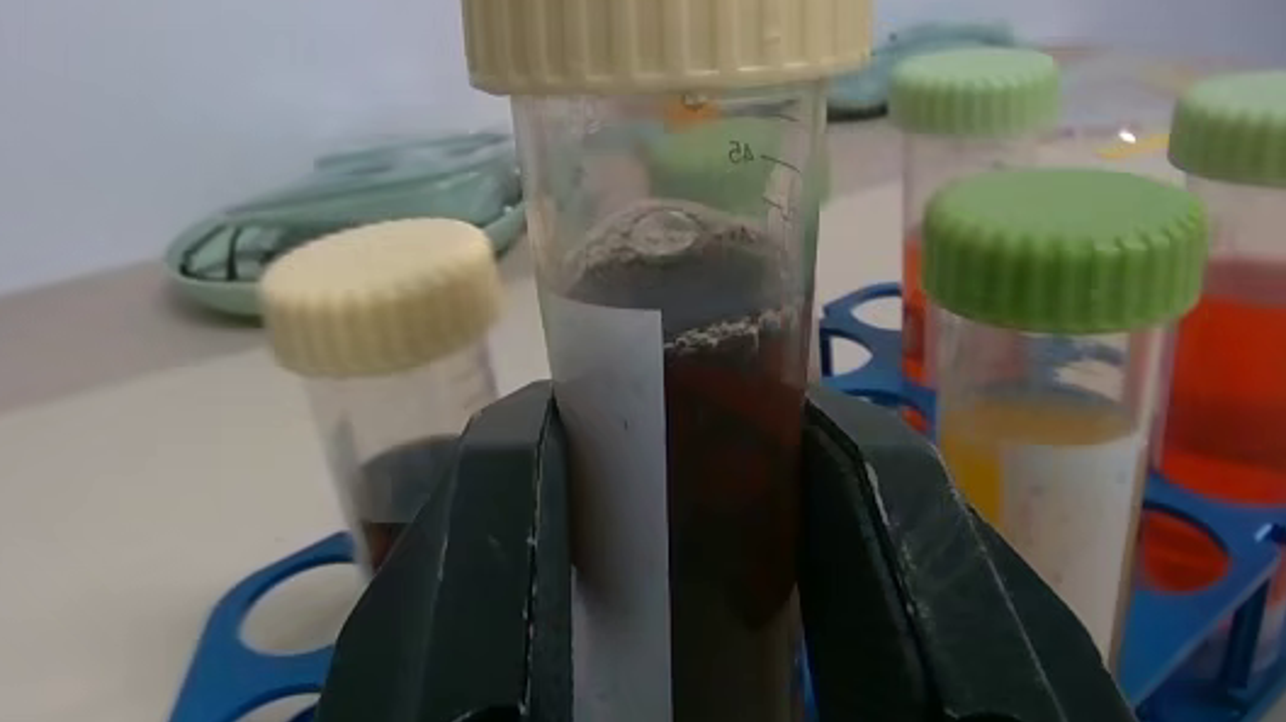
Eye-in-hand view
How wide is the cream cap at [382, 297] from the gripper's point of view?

3.5 cm

